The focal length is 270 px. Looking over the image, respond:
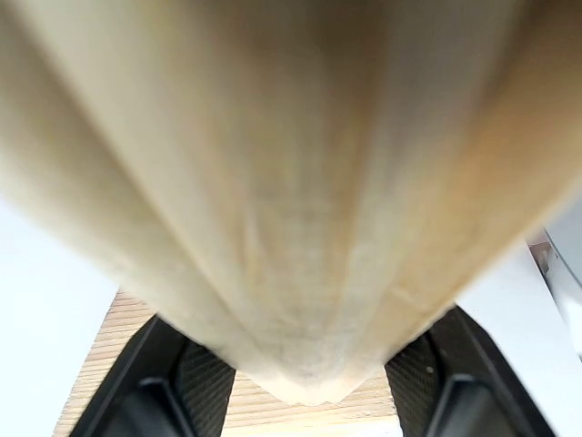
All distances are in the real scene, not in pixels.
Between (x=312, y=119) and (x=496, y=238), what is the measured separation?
0.166 feet

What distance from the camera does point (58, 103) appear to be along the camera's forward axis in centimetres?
6.4

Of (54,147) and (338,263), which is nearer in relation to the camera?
(338,263)

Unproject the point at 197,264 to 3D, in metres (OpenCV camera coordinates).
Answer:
(-0.022, 0.006, 0.058)

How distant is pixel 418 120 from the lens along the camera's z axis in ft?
0.147

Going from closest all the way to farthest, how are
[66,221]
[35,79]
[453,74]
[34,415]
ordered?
[453,74] < [35,79] < [66,221] < [34,415]

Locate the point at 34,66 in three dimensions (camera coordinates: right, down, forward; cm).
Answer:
(-6.1, -3.9, 6.2)

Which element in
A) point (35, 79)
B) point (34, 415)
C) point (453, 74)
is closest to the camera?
point (453, 74)

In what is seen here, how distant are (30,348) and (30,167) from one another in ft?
0.833

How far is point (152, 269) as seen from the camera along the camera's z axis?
6.5 cm

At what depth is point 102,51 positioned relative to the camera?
0.177 feet

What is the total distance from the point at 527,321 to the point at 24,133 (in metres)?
0.289

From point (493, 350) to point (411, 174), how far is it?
0.039 m

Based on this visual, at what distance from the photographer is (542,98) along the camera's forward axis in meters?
0.049

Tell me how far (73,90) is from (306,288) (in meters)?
0.066

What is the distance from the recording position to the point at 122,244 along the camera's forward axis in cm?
7.2

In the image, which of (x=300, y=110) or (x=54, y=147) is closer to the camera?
(x=300, y=110)

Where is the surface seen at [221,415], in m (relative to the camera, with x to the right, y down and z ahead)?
(-0.021, 0.048, 0.074)

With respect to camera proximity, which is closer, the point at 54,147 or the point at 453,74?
the point at 453,74

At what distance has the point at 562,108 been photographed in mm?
52

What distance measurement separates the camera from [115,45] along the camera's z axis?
0.172 ft

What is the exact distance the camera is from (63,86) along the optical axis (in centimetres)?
6.1
